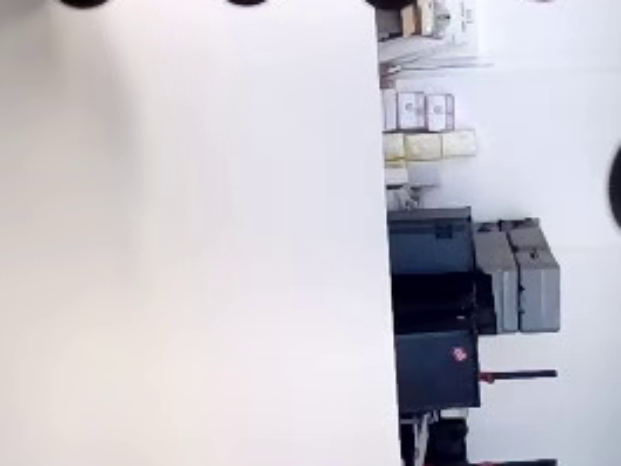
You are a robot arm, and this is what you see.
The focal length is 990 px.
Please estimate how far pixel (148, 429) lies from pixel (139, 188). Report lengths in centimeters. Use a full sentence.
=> Pixel (139, 188) lies at a distance from pixel (148, 429) of about 4.6 centimeters.
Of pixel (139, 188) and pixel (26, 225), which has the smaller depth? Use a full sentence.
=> Out of pixel (139, 188) and pixel (26, 225), closest to the camera is pixel (26, 225).
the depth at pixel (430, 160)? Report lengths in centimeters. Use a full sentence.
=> Seen from the camera, pixel (430, 160) lies at a depth of 406.3 centimeters.
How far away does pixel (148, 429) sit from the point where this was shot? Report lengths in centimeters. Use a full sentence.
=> The photo places pixel (148, 429) at a depth of 18.7 centimeters.
